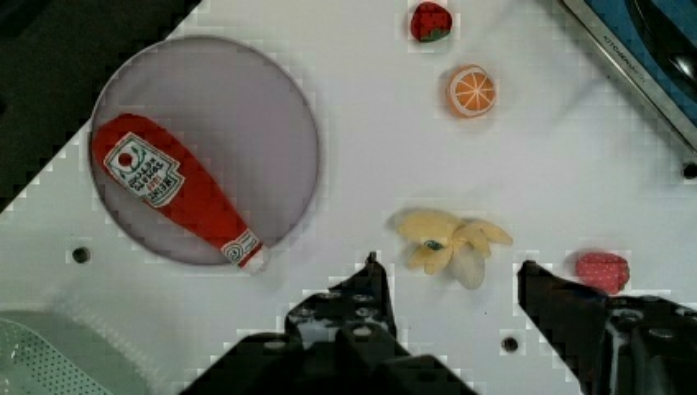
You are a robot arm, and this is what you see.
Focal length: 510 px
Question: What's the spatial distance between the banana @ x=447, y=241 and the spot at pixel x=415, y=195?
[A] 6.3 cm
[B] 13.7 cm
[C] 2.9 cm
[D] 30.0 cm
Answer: [A] 6.3 cm

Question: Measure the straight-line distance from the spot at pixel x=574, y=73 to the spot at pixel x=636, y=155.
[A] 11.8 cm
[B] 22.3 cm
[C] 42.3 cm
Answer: [A] 11.8 cm

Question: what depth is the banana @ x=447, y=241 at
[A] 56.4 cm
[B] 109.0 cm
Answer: [A] 56.4 cm

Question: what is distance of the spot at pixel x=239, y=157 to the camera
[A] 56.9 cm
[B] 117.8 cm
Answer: [A] 56.9 cm

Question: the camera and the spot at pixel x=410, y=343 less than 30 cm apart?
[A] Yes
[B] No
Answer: [B] No

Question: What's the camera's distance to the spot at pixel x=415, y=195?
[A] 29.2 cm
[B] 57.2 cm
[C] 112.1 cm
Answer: [B] 57.2 cm

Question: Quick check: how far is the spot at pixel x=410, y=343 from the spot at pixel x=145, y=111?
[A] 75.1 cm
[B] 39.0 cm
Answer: [B] 39.0 cm

